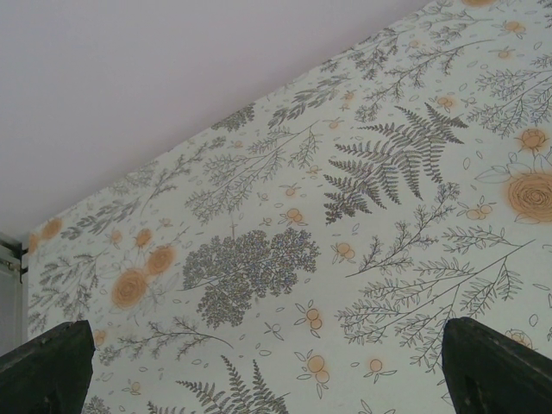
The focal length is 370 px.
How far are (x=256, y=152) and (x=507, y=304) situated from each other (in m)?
0.261

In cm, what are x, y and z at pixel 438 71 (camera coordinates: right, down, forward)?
(16.5, -13.8, 38.5)

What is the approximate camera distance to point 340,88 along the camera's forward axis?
415mm

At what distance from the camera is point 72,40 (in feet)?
1.112

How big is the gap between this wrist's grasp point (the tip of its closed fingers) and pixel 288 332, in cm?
21.1

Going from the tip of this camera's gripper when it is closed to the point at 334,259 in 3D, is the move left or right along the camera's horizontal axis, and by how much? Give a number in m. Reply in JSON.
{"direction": "right", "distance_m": 0.051}

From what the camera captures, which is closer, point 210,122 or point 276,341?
point 276,341

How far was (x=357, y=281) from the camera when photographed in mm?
301

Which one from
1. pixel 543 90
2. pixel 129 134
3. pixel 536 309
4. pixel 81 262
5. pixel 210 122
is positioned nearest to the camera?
pixel 536 309

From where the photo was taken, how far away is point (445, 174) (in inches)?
12.79

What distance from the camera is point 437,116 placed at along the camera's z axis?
357 mm

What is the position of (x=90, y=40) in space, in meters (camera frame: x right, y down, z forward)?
(-0.177, -0.159, 0.345)

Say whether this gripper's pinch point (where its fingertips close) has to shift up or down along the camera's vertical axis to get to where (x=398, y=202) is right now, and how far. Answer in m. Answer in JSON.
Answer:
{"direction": "up", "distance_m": 0.038}

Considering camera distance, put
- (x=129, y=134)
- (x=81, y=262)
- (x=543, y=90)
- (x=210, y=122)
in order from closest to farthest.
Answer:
1. (x=543, y=90)
2. (x=81, y=262)
3. (x=129, y=134)
4. (x=210, y=122)

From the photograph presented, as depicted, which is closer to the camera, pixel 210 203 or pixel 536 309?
pixel 536 309

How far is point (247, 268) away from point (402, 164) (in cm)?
16.9

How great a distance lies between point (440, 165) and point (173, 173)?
27.8 centimetres

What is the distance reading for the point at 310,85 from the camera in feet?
1.414

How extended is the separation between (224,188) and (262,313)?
0.142 m

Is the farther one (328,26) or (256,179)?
(328,26)

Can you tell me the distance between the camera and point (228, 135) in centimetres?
42.9

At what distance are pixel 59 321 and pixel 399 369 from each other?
0.324 m

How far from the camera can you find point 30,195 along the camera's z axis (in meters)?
0.432

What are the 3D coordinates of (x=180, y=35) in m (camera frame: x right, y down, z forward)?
(-0.098, -0.174, 0.374)

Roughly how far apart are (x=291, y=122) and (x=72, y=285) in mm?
293

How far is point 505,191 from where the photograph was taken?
30.2 cm

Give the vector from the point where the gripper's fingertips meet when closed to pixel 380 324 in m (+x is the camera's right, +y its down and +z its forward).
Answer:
(0.080, 0.053, 0.184)
